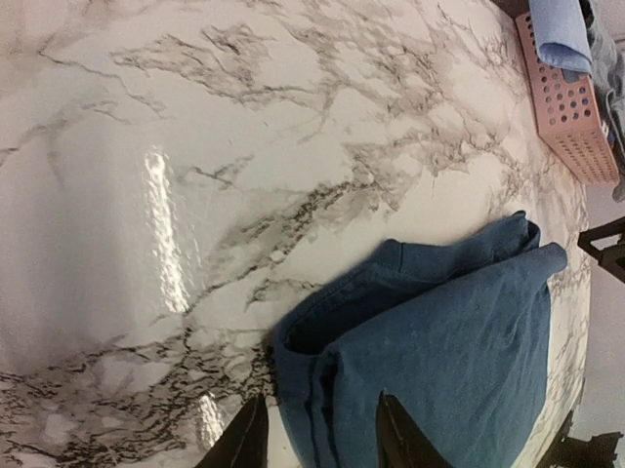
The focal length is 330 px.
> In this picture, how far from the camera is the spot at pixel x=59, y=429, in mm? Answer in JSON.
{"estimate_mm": 84}
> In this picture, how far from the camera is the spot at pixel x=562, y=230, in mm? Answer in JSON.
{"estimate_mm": 368}
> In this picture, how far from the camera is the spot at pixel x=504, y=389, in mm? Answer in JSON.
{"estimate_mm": 220}
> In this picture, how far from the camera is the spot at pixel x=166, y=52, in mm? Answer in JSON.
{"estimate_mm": 111}
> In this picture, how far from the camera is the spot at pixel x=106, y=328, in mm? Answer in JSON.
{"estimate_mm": 100}
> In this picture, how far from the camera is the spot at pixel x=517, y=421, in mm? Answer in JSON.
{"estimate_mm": 242}
